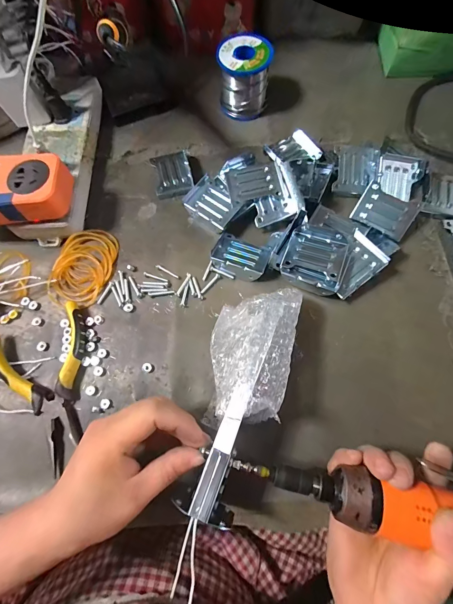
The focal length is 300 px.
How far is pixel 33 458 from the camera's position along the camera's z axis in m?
0.270

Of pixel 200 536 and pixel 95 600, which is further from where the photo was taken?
pixel 200 536

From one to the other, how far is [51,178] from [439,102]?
47.3cm

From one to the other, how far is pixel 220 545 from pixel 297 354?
232 millimetres

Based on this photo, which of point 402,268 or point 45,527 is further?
point 402,268

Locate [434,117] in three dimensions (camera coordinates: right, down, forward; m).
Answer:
(0.266, -0.236, 0.387)

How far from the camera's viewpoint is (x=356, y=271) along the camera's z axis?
303mm

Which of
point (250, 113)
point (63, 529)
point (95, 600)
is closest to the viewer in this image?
point (63, 529)

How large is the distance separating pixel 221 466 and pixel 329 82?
19.12 inches

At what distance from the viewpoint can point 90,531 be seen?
0.635 ft

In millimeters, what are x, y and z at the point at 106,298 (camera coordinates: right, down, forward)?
(-127, -4, 322)

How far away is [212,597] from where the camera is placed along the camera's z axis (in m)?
0.292

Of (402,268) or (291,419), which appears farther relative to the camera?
(402,268)

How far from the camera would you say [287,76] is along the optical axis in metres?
0.417

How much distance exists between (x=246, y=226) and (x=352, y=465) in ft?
0.810

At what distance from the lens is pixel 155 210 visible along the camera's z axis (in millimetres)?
359

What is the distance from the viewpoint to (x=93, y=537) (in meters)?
0.195

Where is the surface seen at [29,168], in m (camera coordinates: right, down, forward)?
(-0.196, -0.132, 0.300)

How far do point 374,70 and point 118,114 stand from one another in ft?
1.151

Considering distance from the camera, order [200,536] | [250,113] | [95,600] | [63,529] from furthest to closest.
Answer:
[250,113] → [200,536] → [95,600] → [63,529]

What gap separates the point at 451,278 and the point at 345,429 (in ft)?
0.638

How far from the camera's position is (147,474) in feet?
0.678

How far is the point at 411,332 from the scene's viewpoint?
0.982 feet
